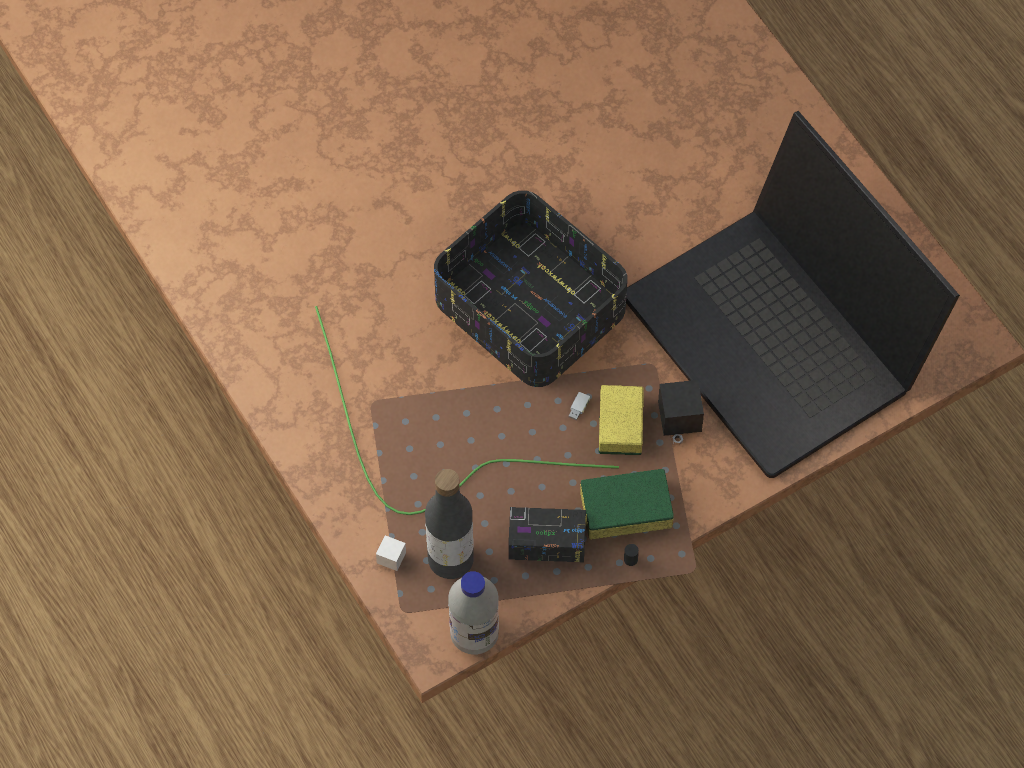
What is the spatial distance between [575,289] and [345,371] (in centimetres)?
33.7

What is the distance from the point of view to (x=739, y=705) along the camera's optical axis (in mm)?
4476

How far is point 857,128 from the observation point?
4.97 metres

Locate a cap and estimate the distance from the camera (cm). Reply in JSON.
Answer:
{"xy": [631, 554], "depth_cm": 381.1}

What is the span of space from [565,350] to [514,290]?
0.501 feet

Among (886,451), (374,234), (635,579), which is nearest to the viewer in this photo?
(635,579)

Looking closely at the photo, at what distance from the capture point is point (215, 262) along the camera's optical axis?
4.05 metres

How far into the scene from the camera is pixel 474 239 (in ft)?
13.14

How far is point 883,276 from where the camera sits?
3.89 meters

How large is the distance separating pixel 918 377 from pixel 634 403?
0.39 metres

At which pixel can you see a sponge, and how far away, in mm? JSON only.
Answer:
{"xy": [626, 503], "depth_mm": 3841}

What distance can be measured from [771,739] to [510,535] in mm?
828

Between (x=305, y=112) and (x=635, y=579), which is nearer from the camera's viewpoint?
(x=635, y=579)

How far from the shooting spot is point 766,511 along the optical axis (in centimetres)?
463.1

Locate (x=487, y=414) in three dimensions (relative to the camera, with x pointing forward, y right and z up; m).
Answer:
(3.942, -0.033, -0.041)

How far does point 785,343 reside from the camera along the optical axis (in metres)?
3.98

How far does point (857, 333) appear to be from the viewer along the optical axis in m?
3.99

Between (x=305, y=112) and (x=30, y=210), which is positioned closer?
(x=305, y=112)

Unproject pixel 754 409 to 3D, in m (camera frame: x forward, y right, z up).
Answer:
(3.932, 0.324, -0.034)
